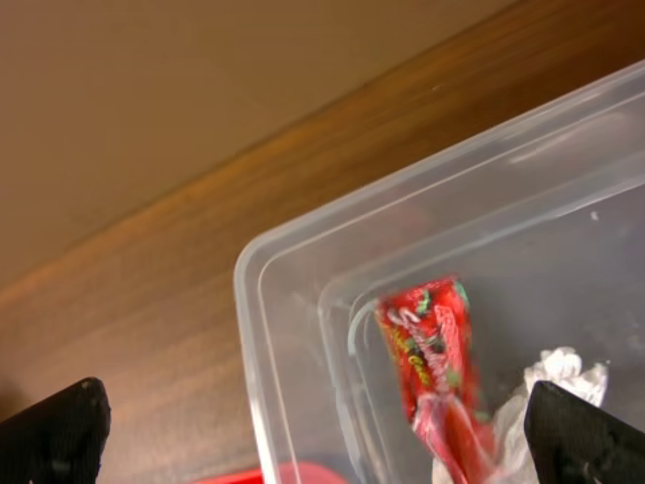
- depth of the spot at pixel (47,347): 14.7 inches
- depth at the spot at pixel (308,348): 9.5 inches
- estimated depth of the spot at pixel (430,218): 8.5 inches
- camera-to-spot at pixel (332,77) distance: 13.3 inches
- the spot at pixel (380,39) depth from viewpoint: 12.7 inches
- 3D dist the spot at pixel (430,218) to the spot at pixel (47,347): 13.7 inches
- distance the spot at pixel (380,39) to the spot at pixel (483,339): 8.8 inches
